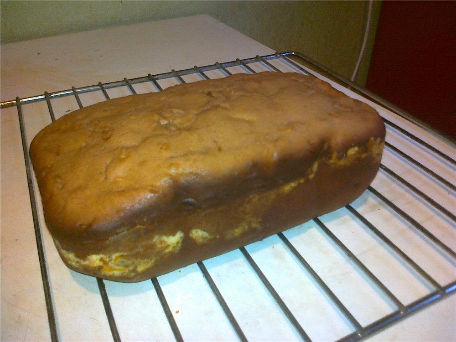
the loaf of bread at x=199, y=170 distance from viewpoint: 0.33 metres.
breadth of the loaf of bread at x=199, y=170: 0.11 metres.
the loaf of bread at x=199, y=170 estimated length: 0.23 metres.
